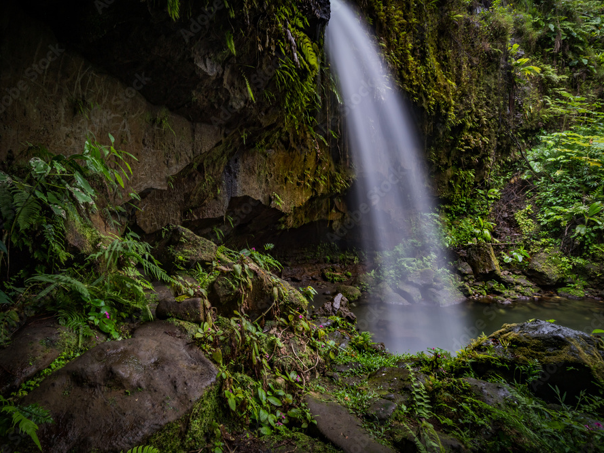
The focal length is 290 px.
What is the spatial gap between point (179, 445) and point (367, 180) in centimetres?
696

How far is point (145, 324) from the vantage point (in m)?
2.49

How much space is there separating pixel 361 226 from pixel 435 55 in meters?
5.06

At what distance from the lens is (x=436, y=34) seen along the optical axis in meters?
7.94

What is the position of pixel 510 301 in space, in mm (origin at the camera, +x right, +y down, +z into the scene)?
(5078, 1827, 7247)

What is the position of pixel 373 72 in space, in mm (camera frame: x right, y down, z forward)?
(1657, -3624, 6810)

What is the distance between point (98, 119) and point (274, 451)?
3695 millimetres

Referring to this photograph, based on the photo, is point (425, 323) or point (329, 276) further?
point (329, 276)

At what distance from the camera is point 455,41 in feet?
27.8

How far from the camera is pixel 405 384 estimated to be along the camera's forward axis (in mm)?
3032

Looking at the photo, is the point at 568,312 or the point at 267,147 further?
the point at 568,312

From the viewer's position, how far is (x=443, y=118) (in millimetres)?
8054

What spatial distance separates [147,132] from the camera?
3727mm

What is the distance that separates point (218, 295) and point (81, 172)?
5.60 ft

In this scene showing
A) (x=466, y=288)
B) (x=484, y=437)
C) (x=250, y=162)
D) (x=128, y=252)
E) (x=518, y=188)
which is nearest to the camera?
(x=484, y=437)

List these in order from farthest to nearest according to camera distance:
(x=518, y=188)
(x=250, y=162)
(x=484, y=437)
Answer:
(x=518, y=188)
(x=250, y=162)
(x=484, y=437)

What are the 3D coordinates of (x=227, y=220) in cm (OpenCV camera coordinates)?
(-145, -12, 543)

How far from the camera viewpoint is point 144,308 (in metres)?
2.58

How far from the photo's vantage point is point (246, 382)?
7.66 feet

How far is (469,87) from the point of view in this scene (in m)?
8.69

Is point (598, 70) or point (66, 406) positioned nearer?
point (66, 406)

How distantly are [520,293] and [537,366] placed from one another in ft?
17.9

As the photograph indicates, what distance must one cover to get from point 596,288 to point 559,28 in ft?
28.8
